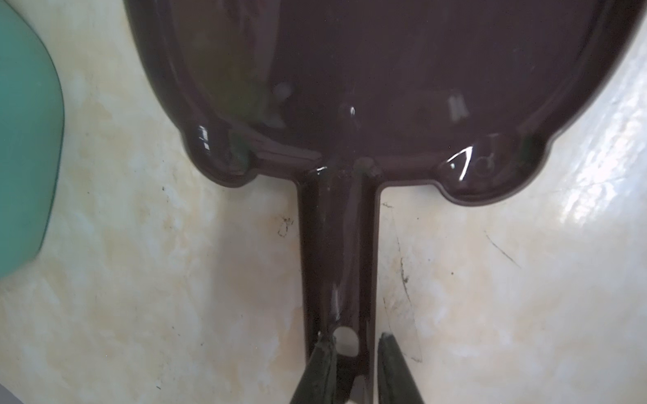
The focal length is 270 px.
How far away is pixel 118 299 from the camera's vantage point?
19.8 centimetres

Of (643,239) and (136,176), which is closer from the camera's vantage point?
(643,239)

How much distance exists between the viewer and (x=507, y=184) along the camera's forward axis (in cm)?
8.5

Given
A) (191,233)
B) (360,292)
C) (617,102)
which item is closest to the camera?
(617,102)

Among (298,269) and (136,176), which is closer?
(298,269)

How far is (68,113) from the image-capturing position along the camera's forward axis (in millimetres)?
175

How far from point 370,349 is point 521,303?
0.209 ft

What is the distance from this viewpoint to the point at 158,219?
0.165m

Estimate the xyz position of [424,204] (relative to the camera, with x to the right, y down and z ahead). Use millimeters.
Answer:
(40, 1, 103)

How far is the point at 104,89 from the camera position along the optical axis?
6.27 inches

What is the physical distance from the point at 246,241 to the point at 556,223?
132mm

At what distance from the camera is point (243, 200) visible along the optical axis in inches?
5.43

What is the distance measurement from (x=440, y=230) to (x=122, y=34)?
0.570 feet

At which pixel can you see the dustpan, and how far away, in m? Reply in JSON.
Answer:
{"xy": [381, 48], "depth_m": 0.090}

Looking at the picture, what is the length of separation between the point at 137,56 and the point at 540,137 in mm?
179

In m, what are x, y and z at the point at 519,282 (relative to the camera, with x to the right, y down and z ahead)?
(0.074, 0.028, 0.095)

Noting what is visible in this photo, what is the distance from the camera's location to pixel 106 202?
0.590 ft

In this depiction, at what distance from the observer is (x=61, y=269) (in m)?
0.218
